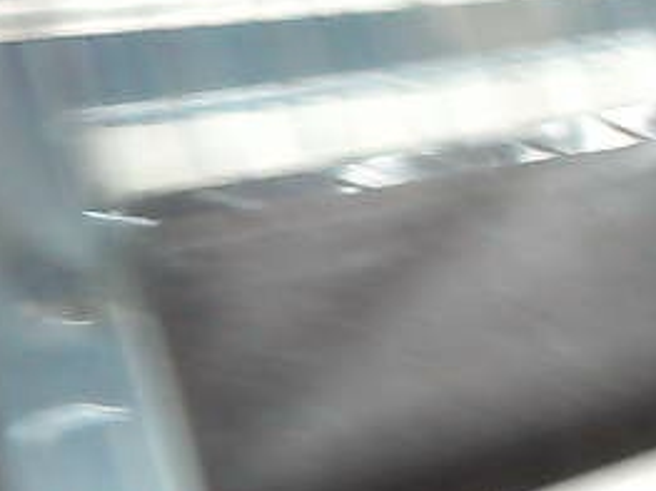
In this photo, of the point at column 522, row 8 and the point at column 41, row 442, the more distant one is the point at column 522, row 8.
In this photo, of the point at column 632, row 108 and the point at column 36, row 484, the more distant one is the point at column 632, row 108.
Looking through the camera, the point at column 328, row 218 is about 12.3 inches away.
